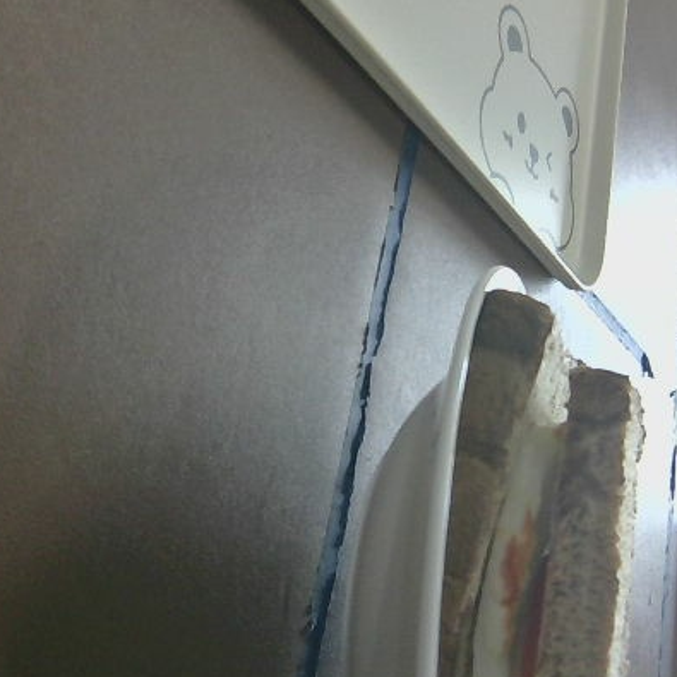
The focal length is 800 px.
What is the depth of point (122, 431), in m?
0.186
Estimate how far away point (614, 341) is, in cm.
47.8
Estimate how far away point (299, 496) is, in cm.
23.6
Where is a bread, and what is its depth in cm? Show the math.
Location: (593, 554)
Endpoints: (550, 545), (631, 552)
Apparent size = sqrt((631 - 550)**2 + (552 - 545)**2) = 81 px
True size ~ 1.7 cm
Depth = focal length * true size / apparent size = 800 * 1.7 / 81 = 16.8 cm
